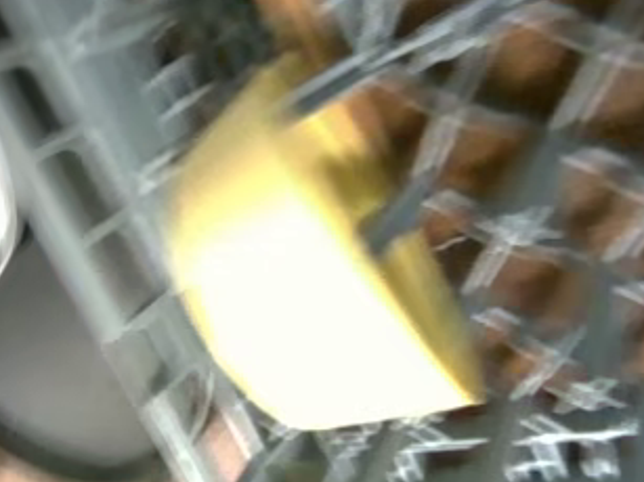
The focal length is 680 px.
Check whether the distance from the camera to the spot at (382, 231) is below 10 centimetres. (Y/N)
N.
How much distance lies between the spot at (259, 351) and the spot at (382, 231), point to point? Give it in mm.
77
